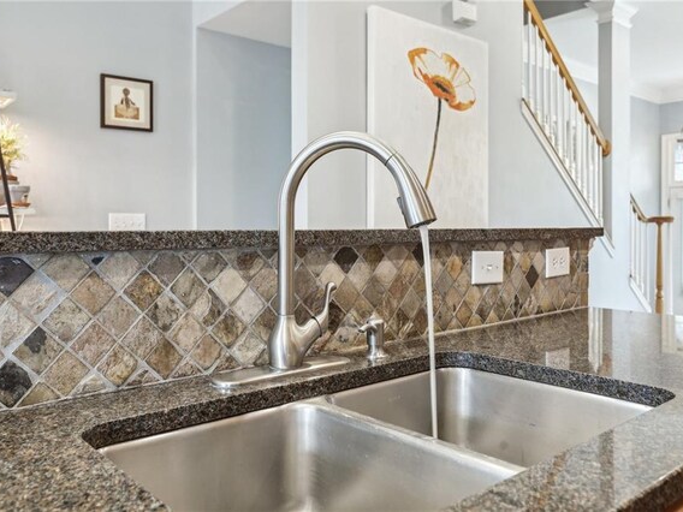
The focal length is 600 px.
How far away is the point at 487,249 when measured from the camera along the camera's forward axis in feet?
4.38

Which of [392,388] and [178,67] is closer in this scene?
[392,388]

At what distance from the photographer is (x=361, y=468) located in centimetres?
76

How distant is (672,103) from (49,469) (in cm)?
811

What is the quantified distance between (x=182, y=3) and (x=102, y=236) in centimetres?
275

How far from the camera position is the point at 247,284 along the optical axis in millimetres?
928

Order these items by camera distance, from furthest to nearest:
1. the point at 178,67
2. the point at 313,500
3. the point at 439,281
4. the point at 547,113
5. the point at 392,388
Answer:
the point at 547,113, the point at 178,67, the point at 439,281, the point at 392,388, the point at 313,500

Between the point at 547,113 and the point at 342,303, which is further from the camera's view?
the point at 547,113

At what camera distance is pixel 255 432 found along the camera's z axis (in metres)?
0.80

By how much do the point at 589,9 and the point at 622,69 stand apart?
1.65ft

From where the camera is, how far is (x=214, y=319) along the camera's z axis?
0.89 meters

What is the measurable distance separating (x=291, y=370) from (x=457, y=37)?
261cm

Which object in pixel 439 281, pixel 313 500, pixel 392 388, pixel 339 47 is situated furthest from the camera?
pixel 339 47

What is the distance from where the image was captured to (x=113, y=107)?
2.91m

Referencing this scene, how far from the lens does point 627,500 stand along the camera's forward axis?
488 mm

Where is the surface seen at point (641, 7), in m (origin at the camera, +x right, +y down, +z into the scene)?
(2.31, -1.91, 4.68)

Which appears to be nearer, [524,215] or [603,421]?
[603,421]

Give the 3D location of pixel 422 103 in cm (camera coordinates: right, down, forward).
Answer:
(39, -73, 288)

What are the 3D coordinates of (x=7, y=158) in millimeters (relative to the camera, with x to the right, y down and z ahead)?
(-1378, -405, 2448)

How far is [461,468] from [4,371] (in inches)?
21.6

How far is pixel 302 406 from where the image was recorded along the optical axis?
0.84m

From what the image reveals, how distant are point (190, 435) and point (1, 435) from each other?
0.69 feet

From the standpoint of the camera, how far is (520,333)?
1.25 m
